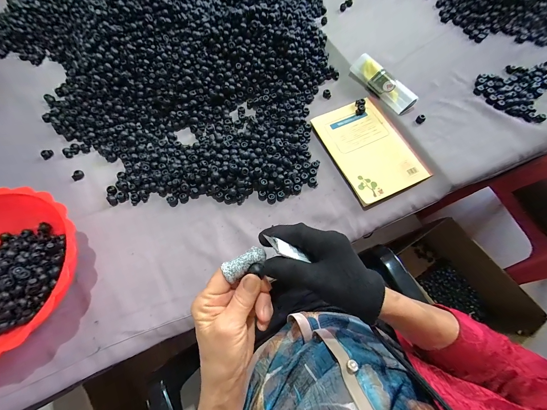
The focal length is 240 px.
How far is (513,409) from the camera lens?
8.40 inches

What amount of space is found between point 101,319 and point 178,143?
12.72 inches

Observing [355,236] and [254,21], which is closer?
[355,236]

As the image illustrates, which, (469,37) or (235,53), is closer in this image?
(235,53)

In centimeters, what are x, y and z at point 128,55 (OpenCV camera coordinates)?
(-29.8, -30.8, 49.9)

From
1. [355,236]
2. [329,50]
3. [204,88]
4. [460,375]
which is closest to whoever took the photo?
[460,375]

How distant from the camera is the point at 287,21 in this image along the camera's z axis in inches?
20.85

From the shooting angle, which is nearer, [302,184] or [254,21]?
[302,184]

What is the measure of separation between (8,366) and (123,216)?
0.252 metres

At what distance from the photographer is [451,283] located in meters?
0.843

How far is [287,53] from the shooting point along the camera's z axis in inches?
20.29

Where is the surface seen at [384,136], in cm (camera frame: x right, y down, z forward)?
(21.8, -13.4, 47.6)

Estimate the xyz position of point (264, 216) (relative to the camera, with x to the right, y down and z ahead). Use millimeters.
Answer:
(-17, 21, 430)

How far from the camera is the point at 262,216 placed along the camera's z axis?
1.412 feet

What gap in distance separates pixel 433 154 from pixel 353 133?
0.149m

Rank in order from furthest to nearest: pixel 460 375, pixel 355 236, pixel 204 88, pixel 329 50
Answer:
pixel 329 50
pixel 204 88
pixel 355 236
pixel 460 375

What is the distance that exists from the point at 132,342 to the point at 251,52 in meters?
0.570

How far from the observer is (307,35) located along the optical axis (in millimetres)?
549

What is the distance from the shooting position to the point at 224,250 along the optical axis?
0.401 metres

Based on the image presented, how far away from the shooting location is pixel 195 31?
19.83 inches

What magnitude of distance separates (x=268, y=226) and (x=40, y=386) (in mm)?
391

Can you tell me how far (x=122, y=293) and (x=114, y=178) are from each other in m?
0.215

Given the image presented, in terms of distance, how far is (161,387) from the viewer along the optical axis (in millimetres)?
360
